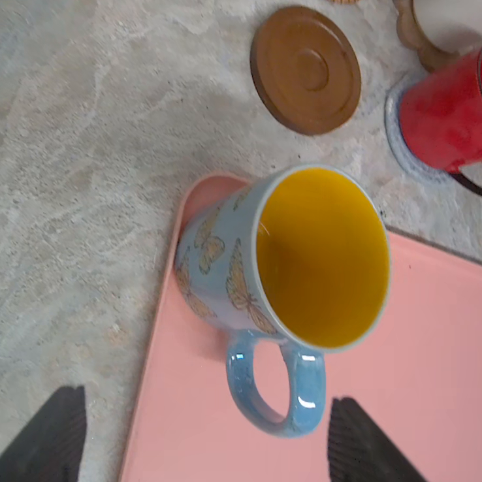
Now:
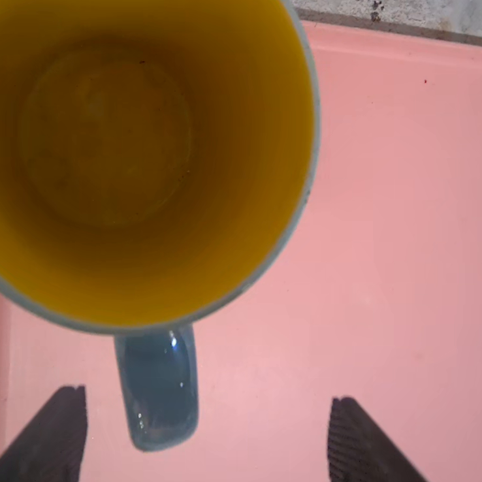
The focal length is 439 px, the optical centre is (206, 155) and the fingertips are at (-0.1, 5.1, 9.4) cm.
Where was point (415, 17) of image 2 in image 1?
[404, 225]
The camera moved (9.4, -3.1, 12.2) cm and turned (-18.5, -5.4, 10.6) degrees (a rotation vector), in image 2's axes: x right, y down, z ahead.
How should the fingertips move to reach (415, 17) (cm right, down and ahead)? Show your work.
In image 1: (404, 225)
Lens distortion: small, but non-square pixels can throw off triangulation
Depth ≈ 25.2 cm
Right of the camera ≈ 12.0 cm
Down from the camera ≈ -7.4 cm
Offset = (right, down, depth) − fingertips = (12.0, -7.4, 25.2) − (-0.1, 5.1, 9.4) = (12.1, -12.5, 15.8) cm
Between the fingers? no
